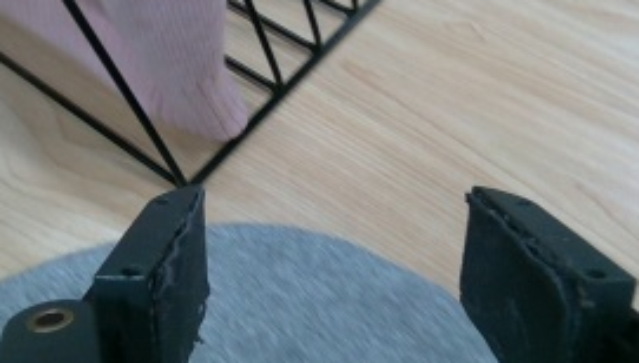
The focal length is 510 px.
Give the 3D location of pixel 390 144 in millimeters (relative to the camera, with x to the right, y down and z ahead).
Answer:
(30, -16, 223)

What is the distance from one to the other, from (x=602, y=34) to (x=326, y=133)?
6.35 inches

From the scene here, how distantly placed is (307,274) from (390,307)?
31 mm

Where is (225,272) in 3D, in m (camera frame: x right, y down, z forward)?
(-0.034, 0.032, 0.179)

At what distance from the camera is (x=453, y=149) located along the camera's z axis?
0.225 m

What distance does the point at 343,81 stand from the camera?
238 millimetres

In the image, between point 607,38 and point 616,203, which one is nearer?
point 616,203

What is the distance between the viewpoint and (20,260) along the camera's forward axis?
0.588 ft

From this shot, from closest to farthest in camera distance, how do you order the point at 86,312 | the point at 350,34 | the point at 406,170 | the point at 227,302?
the point at 86,312
the point at 227,302
the point at 406,170
the point at 350,34

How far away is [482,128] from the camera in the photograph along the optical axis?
233 millimetres

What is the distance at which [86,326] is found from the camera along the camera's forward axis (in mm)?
64

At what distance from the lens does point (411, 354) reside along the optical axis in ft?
0.568

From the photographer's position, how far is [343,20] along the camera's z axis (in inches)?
10.17

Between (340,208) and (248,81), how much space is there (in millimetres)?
74

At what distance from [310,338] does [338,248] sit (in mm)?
34

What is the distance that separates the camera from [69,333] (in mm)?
62

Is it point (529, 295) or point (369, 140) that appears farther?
point (369, 140)

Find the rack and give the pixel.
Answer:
(265, 24)
